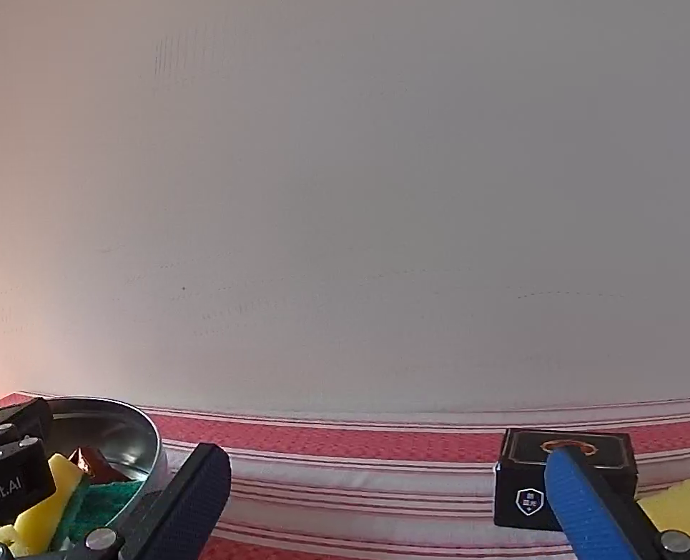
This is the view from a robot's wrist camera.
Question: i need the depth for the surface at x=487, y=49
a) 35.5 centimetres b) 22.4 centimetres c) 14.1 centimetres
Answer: a)

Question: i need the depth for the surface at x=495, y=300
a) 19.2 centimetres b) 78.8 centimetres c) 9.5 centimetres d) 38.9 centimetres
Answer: d)

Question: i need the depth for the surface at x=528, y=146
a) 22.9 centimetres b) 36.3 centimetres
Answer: b)

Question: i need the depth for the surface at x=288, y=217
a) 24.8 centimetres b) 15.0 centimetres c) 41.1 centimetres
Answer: c)

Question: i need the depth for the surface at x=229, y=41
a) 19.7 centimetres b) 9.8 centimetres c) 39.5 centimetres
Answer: c)

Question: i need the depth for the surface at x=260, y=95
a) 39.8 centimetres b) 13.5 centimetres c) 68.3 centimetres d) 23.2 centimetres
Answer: a)

